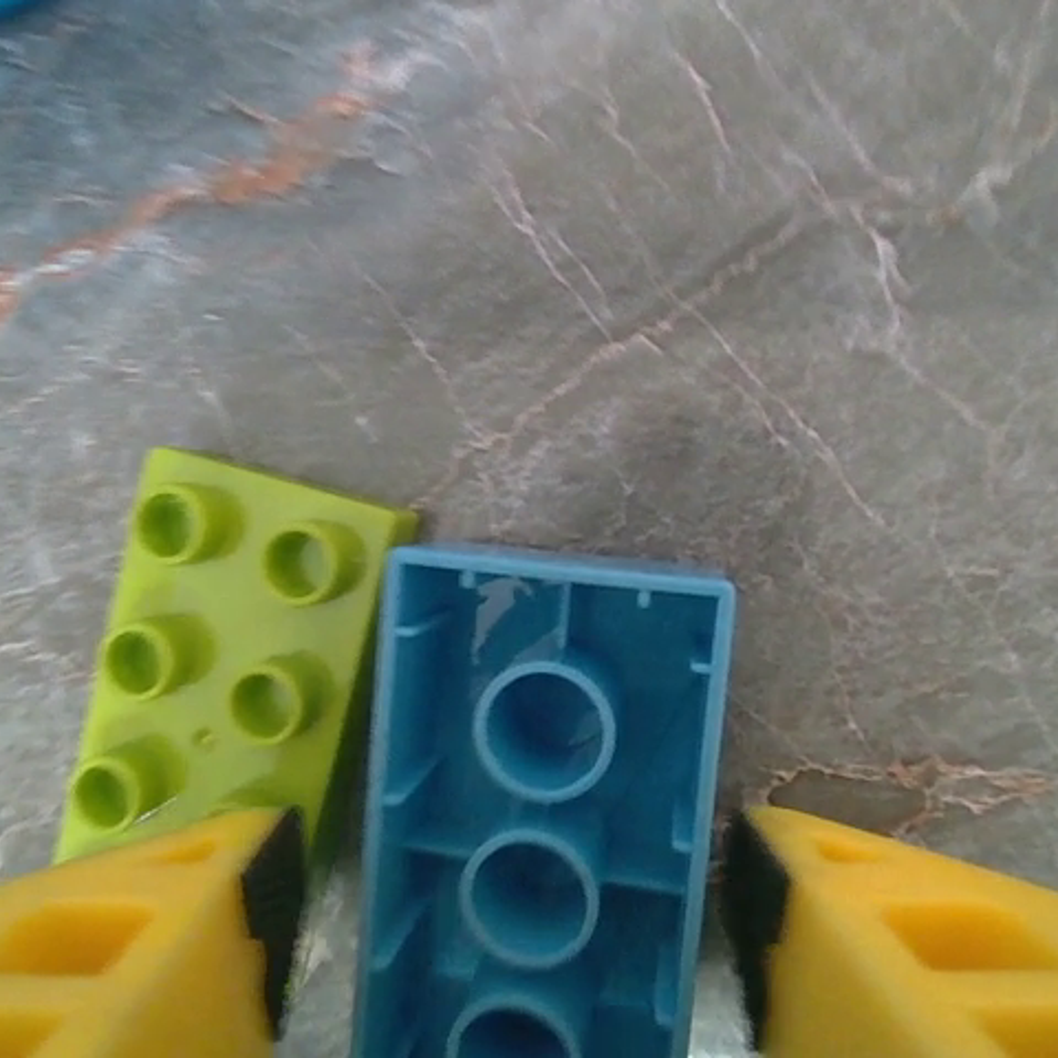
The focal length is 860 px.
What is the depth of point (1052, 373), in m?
0.091
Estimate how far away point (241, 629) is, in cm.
9.9
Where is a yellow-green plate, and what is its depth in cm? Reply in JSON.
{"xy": [217, 651], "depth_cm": 9.9}
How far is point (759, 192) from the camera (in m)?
0.097
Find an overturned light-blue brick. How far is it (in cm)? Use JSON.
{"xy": [536, 772], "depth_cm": 8.2}
